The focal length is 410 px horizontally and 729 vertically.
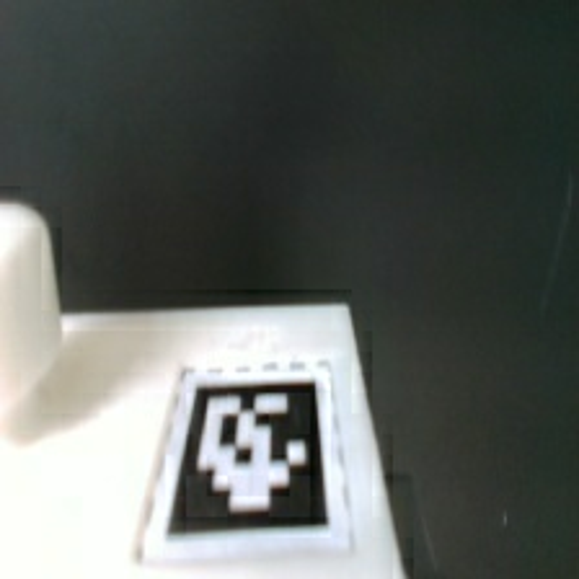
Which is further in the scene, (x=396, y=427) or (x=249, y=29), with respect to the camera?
(x=396, y=427)

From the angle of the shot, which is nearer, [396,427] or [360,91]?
[360,91]

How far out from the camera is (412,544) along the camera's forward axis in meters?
0.15

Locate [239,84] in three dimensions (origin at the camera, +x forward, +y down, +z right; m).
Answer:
(0.117, -0.032, -0.016)

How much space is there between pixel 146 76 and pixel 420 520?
126 millimetres

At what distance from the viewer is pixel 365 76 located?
11.8 centimetres

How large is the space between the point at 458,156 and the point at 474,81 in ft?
0.04

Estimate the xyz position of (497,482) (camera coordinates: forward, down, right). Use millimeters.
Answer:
(150, 41, 75)

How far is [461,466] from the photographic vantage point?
14.8cm

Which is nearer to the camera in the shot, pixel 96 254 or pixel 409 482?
pixel 96 254

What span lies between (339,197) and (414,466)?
0.208 ft

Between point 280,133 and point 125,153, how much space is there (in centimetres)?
4.5

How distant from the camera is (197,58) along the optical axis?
0.376ft

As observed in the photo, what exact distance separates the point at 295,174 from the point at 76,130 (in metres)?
0.06

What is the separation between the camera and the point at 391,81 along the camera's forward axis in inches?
4.69

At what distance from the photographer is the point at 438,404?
14.2cm

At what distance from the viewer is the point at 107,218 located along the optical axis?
0.12m

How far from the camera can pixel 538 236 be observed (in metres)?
0.13

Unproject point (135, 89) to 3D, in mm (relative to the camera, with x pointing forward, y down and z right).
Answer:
(115, -31, -44)

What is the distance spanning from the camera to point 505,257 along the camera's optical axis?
0.435ft

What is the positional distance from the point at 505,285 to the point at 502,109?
3.3 centimetres
